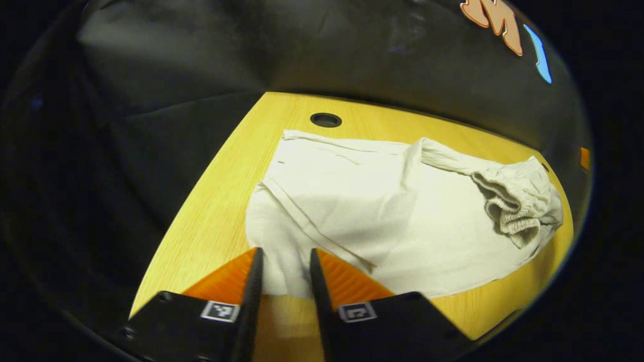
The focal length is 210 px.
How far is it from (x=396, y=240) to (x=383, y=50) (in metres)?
0.354

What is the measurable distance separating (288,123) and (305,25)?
214mm

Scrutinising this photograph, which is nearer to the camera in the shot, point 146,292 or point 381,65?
point 146,292

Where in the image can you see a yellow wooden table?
(214,216)

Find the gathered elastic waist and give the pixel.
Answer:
(516,204)

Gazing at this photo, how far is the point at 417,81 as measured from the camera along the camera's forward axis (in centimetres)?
33.0

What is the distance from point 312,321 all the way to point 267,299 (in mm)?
37

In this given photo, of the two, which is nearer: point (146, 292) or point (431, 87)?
point (146, 292)

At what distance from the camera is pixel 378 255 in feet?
0.503

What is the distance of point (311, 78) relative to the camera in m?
0.347

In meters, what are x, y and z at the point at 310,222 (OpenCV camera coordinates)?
(-0.009, 0.040, 0.166)

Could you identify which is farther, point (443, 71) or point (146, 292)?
point (443, 71)

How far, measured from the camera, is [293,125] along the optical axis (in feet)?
0.937

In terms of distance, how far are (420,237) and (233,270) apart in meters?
0.157

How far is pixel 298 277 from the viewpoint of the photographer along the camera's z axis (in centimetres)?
13.1

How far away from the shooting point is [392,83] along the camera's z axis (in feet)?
1.131

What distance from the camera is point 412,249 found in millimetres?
155

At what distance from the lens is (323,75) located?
341 millimetres

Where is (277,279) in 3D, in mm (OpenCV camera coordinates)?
(-29, 81, 128)
